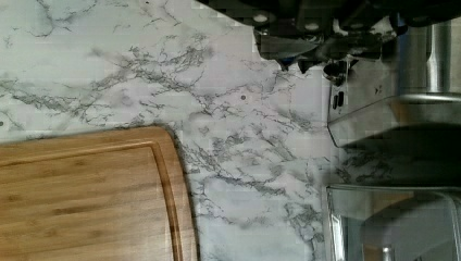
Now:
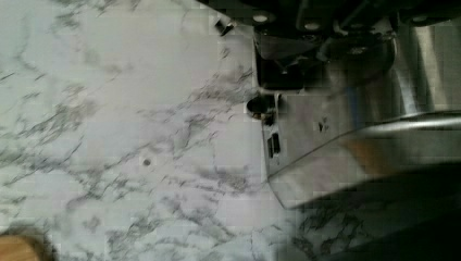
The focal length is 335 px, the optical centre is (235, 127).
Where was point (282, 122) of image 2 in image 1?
[348, 84]
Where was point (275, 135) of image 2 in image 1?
[341, 93]
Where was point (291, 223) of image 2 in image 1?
[338, 159]
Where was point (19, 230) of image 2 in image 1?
[159, 124]
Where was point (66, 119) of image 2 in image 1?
[193, 57]
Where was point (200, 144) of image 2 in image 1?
[281, 91]
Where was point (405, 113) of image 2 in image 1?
[429, 90]
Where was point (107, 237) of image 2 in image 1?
[212, 140]
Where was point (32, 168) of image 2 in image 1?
[169, 87]
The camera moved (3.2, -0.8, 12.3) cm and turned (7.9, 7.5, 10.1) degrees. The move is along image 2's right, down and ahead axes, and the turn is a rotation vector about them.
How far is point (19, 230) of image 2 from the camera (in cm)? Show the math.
In image 1: (159, 124)
Lens distortion: small
Without the rotation = (159, 124) rotated by (-7.9, -7.5, -10.1) degrees = (115, 189)
Shift in x = 115 - 19 = 96 px
Pixels from centre = 115 - 235 = -120 px
Depth = (focal length * move right - pixels from centre * move ahead) / shift = (335 * 3.2 - (-120) * 12.3) / 96 = (1072 - (-1476)) / 96 = 2548 / 96 = 26.5 cm
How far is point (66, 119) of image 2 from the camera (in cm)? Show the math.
In image 1: (193, 57)
Lens distortion: small
Without the rotation = (193, 57) rotated by (-7.9, -7.5, -10.1) degrees = (141, 115)
Shift in x = 141 - 66 = 75 px
Pixels from centre = 141 - 235 = -94 px
Depth = (focal length * move right - pixels from centre * move ahead) / shift = (335 * 3.2 - (-94) * 12.3) / 75 = (1072 - (-1156.2)) / 75 = 2228.2 / 75 = 29.7 cm
